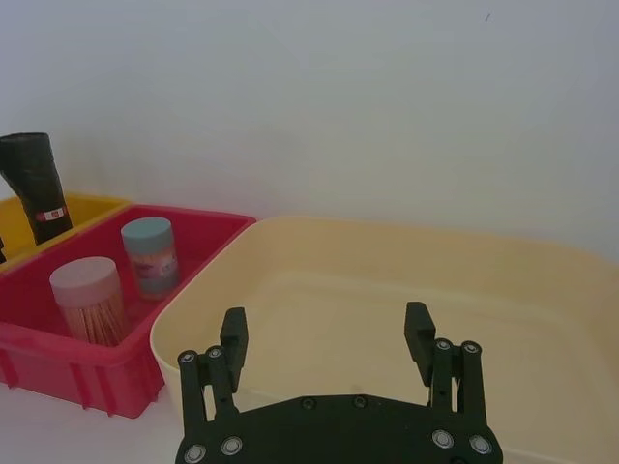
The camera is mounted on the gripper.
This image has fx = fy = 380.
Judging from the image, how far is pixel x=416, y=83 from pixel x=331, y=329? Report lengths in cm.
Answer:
24.6 cm
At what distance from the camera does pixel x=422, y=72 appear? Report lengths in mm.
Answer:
344 mm
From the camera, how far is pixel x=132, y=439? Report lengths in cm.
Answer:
26.7 cm
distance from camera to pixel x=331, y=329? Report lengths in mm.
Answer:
373 mm
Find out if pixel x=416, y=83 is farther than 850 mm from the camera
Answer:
No
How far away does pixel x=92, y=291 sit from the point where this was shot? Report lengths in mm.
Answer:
304 mm
